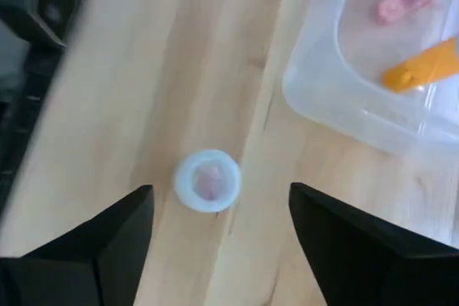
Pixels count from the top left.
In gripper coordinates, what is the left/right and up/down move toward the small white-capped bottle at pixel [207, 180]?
Left 0.7 centimetres and down 2.4 centimetres
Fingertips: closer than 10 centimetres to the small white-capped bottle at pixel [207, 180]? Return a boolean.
True
